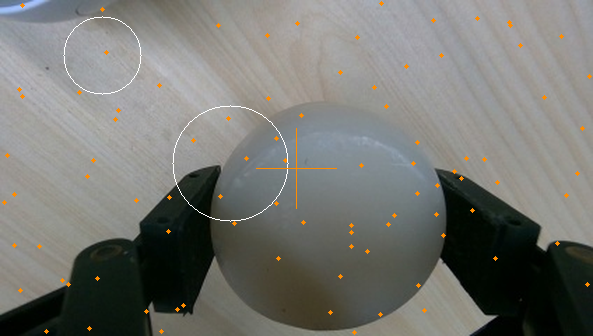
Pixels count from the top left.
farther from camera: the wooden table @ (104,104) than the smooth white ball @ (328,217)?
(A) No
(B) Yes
B
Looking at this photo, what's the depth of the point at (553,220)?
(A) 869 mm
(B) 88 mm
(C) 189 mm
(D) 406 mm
C
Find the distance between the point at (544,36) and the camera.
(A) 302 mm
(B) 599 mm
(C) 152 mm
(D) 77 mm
C
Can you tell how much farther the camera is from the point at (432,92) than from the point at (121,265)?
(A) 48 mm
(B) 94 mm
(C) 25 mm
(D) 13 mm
B
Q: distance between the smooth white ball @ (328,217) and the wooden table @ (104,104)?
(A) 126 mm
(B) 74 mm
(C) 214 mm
A
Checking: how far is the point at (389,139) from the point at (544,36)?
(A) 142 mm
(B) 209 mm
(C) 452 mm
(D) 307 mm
A
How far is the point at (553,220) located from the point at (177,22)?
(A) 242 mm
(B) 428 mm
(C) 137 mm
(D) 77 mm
A
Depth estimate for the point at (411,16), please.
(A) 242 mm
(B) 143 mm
B
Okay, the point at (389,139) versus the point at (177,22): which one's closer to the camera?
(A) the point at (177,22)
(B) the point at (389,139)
B
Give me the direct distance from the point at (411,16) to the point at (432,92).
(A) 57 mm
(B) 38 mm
B
